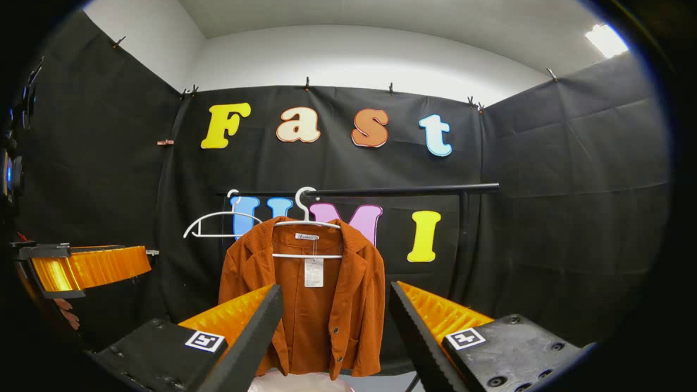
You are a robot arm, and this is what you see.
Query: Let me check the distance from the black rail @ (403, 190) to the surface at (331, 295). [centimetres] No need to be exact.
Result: 35 cm
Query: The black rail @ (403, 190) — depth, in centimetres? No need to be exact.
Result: 41 cm
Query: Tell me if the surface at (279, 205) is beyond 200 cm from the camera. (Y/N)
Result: N
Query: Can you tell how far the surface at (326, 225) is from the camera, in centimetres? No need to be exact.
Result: 54 cm
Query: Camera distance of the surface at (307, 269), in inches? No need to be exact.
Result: 21 in
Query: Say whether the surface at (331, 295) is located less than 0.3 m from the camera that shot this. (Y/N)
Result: N
